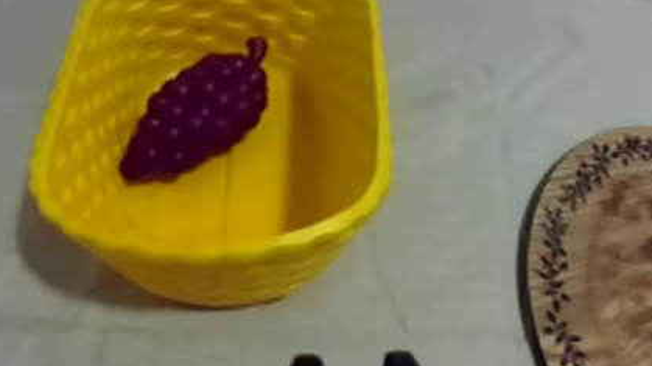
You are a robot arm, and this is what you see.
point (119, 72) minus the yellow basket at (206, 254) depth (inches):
5.3
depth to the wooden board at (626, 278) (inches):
16.1
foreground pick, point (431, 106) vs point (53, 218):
point (53, 218)
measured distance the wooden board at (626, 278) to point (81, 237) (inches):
14.6
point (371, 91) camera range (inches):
13.5
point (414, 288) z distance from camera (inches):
15.6
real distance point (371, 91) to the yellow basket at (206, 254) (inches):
5.4
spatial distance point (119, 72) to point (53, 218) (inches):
6.5
